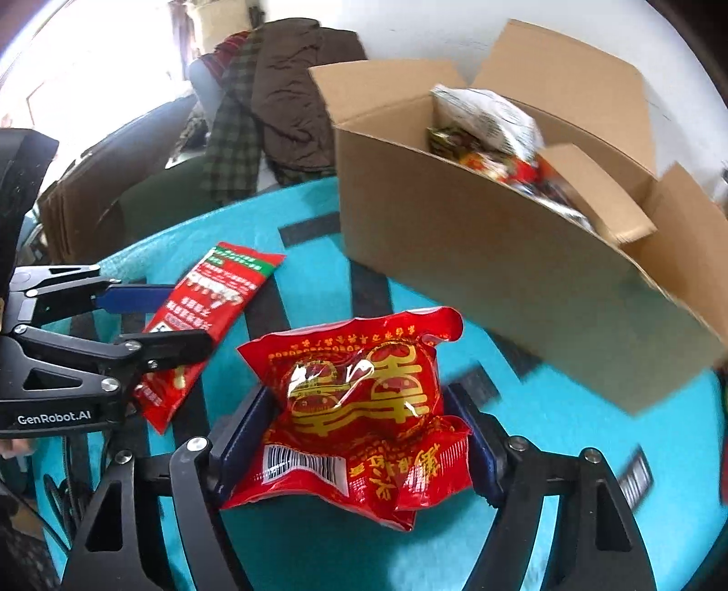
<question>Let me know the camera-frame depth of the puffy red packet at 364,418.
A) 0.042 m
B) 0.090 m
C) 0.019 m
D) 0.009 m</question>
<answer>B)</answer>
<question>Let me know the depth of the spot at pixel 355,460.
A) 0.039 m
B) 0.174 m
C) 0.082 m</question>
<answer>C)</answer>
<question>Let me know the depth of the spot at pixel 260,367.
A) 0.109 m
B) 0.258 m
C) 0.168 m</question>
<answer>A)</answer>
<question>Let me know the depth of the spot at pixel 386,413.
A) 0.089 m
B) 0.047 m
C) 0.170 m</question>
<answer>A)</answer>
